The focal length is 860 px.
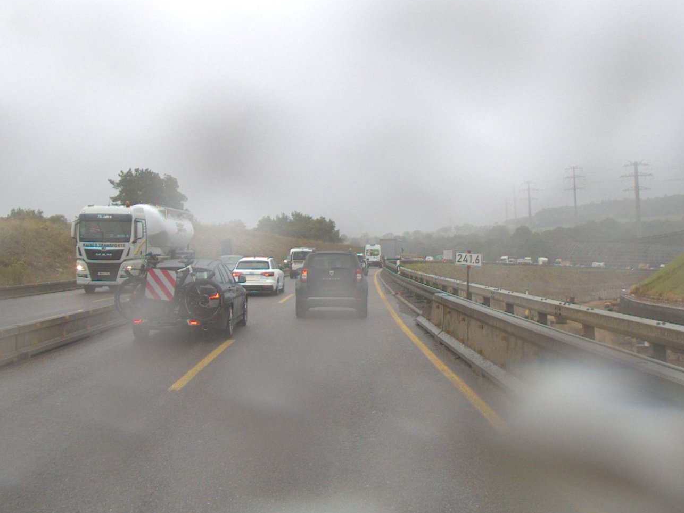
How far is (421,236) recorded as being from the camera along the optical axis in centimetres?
1694

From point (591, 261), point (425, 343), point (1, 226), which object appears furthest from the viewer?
point (1, 226)

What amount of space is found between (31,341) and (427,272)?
24.6ft

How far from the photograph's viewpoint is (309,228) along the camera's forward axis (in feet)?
67.7

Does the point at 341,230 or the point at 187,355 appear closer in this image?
the point at 187,355

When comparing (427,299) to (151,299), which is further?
(427,299)

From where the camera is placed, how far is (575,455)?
7.01 metres

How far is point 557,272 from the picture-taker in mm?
16542

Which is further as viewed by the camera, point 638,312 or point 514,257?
point 514,257

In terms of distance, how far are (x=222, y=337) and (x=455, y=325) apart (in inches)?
192

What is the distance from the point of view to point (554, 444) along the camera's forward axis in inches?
279

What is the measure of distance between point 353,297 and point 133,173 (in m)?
7.67

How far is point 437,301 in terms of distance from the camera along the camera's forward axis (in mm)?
16865

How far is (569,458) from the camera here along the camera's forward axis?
6949 mm

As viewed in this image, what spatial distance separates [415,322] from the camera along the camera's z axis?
55.3 ft

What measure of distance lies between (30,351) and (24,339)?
2.13 feet

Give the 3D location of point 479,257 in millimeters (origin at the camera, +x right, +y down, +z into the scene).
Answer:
(2694, 25, 16872)

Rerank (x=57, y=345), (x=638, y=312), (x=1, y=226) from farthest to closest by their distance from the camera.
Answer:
1. (x=1, y=226)
2. (x=57, y=345)
3. (x=638, y=312)

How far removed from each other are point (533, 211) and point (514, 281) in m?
1.35

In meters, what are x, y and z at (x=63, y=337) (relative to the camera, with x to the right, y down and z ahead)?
(-4.49, 1.25, 13.87)

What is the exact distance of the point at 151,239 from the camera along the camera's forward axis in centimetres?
3794

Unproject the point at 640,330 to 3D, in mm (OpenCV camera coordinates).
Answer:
(2424, 572, 6976)

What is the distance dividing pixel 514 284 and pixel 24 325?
906 centimetres
